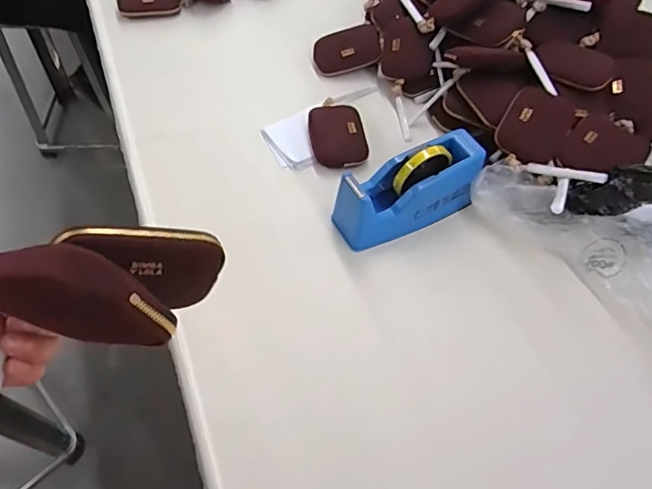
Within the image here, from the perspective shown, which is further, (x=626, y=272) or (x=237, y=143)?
(x=237, y=143)

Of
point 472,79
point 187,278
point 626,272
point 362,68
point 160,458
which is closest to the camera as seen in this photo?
point 187,278

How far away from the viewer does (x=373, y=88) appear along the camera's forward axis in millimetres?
847

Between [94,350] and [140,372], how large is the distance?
0.149m

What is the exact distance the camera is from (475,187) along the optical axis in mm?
662

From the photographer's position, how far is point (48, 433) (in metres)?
1.144

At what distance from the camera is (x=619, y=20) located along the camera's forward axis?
0.791m

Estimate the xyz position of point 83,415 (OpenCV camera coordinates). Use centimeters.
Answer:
(-66.3, 46.7, 132.9)

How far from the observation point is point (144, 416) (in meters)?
1.333

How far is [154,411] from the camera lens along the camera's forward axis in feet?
4.402

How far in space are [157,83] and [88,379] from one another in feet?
3.019

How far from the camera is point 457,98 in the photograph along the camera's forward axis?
77.6 centimetres

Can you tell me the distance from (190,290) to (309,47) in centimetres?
65.1

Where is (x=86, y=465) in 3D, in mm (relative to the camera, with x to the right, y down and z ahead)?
(-620, 572, 1257)

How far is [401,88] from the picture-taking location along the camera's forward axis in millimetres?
826

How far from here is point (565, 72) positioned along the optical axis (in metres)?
0.747

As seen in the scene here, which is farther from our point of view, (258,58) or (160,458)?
(160,458)

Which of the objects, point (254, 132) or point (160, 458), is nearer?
point (254, 132)

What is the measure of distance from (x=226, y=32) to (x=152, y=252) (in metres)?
0.737

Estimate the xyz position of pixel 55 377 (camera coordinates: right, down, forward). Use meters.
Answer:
(-0.760, 0.373, 1.366)

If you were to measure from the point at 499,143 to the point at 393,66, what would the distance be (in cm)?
26.0

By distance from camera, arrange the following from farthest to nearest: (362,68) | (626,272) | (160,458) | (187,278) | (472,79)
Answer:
(160,458), (362,68), (472,79), (626,272), (187,278)

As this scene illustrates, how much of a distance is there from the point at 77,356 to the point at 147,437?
314 mm
